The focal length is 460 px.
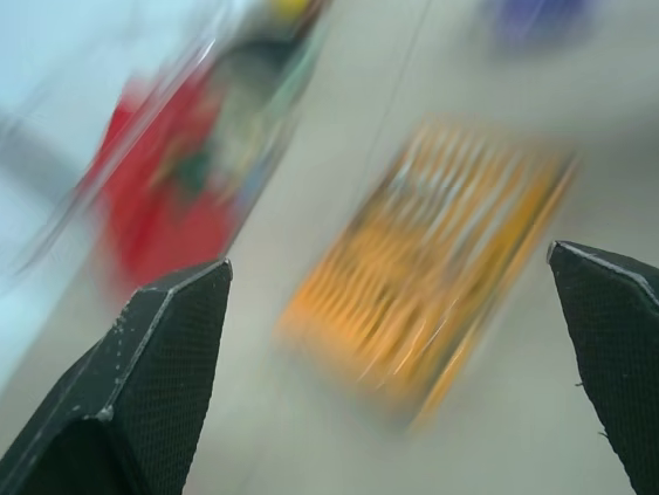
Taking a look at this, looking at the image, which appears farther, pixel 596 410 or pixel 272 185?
pixel 272 185

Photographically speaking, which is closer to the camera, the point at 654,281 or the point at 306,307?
the point at 654,281

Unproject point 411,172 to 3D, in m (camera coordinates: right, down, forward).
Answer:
(0.080, -0.073, 0.446)

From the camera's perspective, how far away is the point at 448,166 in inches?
16.83

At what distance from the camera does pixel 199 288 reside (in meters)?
0.09

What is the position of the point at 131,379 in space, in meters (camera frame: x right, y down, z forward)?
(-0.026, 0.017, 0.061)

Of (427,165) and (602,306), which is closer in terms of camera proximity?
(602,306)

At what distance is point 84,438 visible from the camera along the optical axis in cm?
5.7

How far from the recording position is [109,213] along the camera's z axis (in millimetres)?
414

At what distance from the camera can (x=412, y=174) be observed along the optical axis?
1.453ft

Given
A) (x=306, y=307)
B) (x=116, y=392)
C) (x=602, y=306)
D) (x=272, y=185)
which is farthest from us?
(x=272, y=185)

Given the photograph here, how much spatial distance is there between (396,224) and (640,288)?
1.139 feet

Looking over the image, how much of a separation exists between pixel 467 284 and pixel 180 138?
312 millimetres

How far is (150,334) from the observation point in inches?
2.61

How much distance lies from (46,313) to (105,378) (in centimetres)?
59.7

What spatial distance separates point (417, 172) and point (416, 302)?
144mm

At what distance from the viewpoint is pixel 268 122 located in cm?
60.4

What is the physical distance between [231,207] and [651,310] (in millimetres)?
499

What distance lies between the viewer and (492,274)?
13.65 inches

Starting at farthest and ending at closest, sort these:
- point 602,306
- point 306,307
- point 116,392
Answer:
point 306,307 > point 602,306 > point 116,392

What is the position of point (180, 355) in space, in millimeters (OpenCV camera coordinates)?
(-24, 17, 75)

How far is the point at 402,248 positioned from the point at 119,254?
256 mm

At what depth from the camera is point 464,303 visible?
1.115 feet
